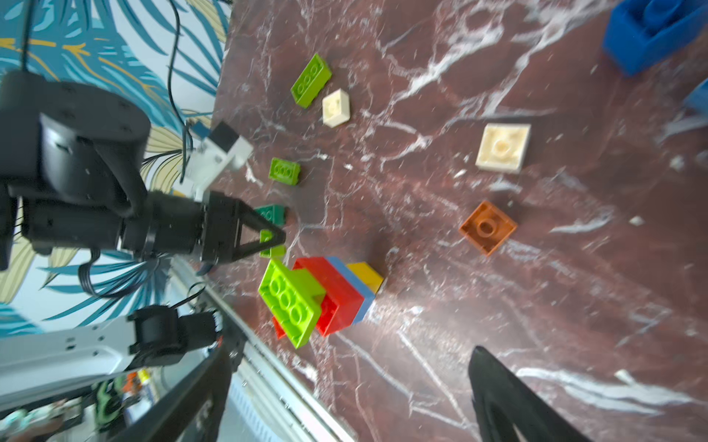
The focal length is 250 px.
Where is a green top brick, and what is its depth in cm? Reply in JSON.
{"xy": [313, 79], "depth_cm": 36.9}
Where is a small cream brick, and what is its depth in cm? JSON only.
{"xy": [505, 139], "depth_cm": 20.6}
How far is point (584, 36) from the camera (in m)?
0.198
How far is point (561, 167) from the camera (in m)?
0.201
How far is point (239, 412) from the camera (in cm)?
44.0
